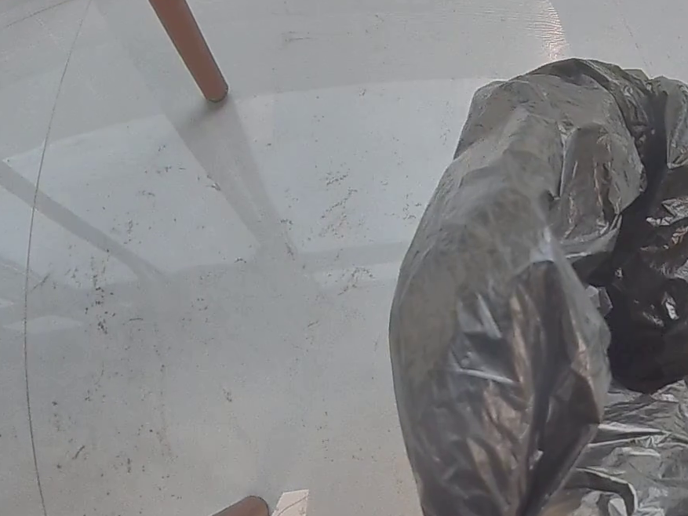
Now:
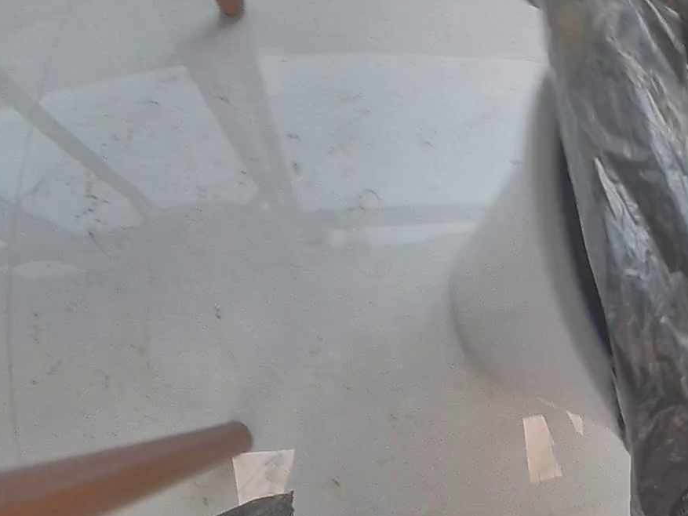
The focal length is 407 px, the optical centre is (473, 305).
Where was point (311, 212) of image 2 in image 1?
[310, 295]
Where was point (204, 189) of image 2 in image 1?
[206, 277]
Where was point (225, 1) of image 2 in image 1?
[208, 89]
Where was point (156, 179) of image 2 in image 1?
[159, 268]
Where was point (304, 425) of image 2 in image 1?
[319, 494]
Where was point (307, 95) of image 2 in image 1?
[297, 177]
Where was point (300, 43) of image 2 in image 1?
[286, 124]
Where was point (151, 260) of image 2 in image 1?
[161, 348]
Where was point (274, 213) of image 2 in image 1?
[274, 298]
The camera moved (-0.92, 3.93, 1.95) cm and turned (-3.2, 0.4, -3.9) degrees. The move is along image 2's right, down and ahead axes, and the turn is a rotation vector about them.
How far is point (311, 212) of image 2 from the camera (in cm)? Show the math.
Same point in image 1: (310, 295)
Lens distortion: too large to triangulate
Estimated depth ≈ 32.1 cm
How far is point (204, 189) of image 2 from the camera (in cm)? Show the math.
Same point in image 1: (206, 277)
Lens distortion: too large to triangulate
Estimated depth ≈ 29.8 cm
